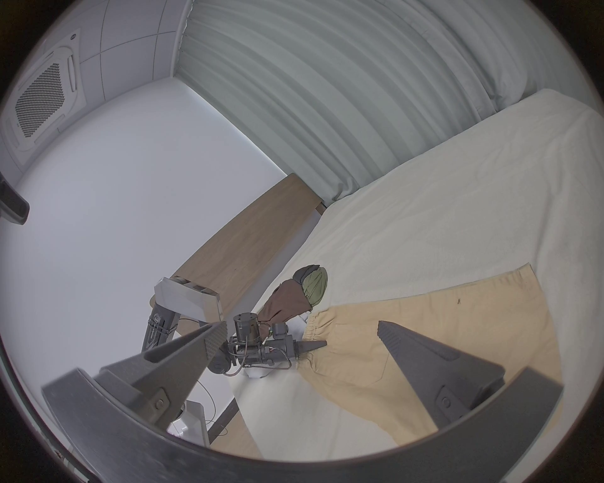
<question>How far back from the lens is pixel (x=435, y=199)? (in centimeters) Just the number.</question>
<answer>43.8</answer>
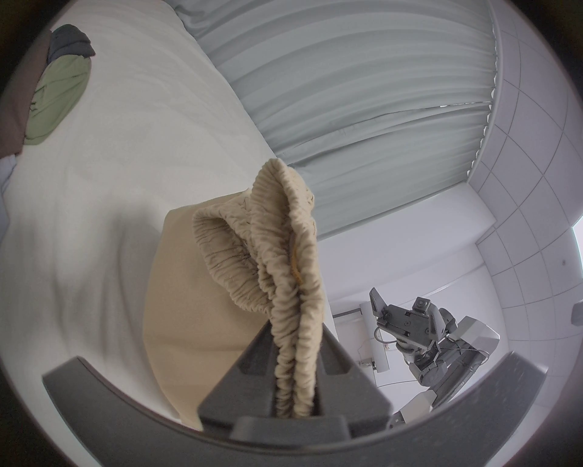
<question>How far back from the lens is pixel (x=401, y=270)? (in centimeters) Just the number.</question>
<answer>184.0</answer>
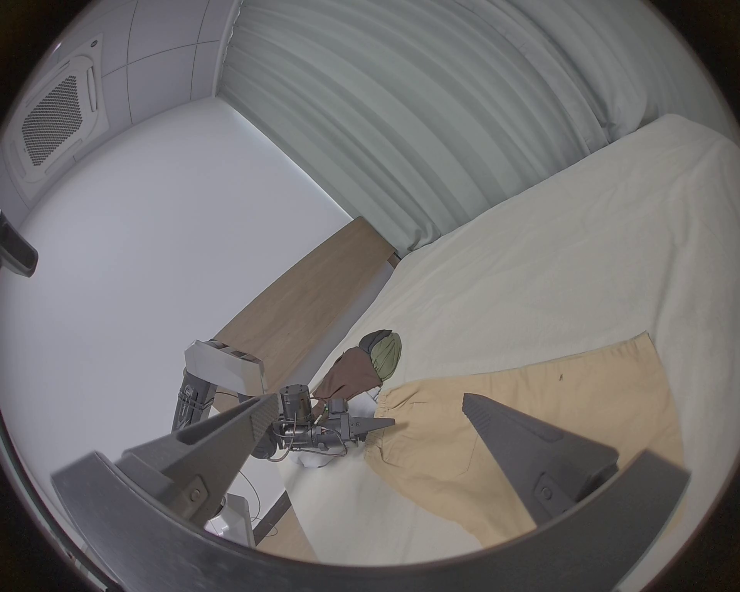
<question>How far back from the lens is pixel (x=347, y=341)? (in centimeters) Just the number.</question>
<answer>96.1</answer>
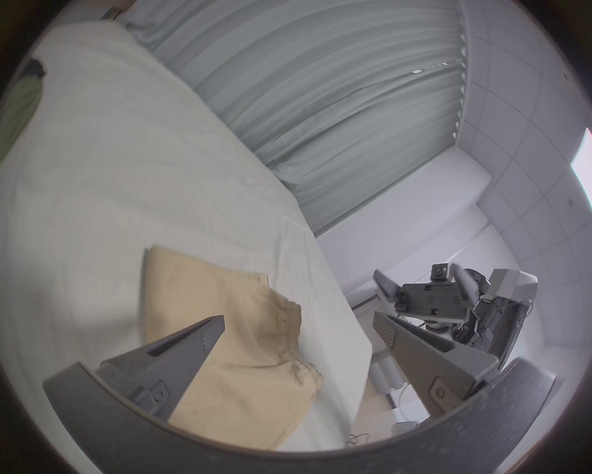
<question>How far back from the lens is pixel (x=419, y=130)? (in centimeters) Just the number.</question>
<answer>127.8</answer>
